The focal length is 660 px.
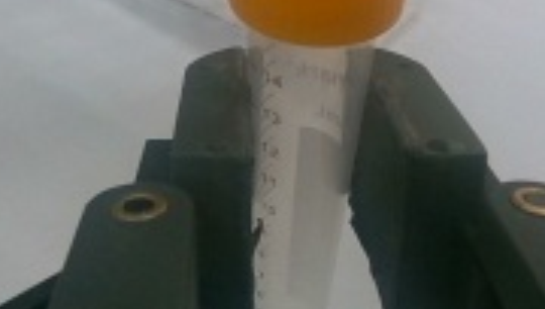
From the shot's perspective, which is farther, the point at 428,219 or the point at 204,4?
the point at 204,4

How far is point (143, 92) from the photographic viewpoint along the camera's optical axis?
30.3 cm

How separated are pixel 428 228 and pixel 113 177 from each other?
0.20 meters

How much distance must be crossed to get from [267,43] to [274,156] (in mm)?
17

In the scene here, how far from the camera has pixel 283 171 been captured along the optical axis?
0.08m

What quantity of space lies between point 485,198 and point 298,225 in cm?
2.7

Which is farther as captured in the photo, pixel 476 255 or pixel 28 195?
pixel 28 195

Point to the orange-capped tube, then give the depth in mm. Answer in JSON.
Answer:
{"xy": [310, 80], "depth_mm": 72}

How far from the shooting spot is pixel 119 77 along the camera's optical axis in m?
0.31

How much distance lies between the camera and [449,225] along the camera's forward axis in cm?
7.8

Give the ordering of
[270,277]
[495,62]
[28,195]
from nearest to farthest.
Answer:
[270,277]
[28,195]
[495,62]

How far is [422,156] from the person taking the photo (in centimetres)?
7.4

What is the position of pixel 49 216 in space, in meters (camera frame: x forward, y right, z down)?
(0.249, -0.084, 0.023)

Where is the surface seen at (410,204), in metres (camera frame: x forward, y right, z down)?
(0.076, 0.016, 0.006)

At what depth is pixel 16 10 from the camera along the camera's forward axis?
0.34 m

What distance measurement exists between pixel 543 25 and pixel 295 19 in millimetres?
330

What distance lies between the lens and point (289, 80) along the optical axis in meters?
0.07

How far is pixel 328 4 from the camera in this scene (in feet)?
0.21
